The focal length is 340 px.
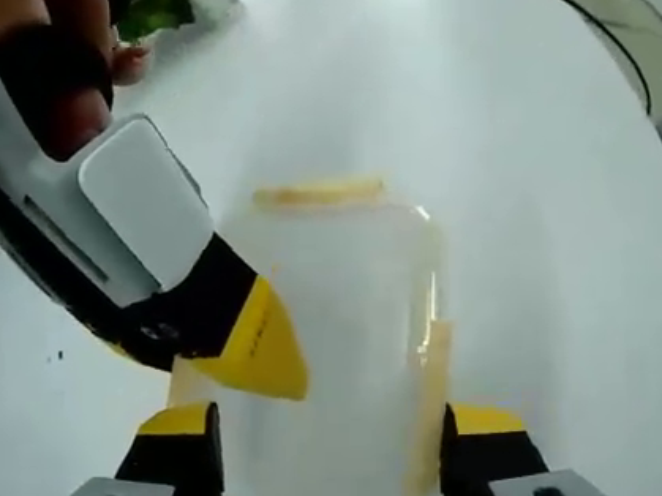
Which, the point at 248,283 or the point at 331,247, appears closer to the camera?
the point at 248,283

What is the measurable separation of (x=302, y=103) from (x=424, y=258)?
18.6 centimetres

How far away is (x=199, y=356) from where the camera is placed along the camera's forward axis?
72 mm

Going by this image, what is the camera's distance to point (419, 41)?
0.28 metres

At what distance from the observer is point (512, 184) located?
0.643ft

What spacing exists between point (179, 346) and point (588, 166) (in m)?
0.26

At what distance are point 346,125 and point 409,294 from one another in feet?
0.48

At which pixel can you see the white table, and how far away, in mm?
(493, 108), 223 mm

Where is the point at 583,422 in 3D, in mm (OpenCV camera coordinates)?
(141, 96, 127)

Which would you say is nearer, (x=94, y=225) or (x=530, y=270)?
(x=94, y=225)

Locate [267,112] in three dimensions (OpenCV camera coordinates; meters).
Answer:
(-0.061, -0.130, 0.301)

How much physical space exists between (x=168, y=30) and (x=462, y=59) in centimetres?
65.1

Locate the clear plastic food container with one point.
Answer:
(342, 343)

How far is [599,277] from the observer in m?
0.15

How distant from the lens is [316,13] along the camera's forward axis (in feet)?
1.20

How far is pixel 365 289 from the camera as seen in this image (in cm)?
20.3

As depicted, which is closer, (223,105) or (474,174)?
(474,174)

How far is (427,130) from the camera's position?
233 mm

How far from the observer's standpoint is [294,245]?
232 mm
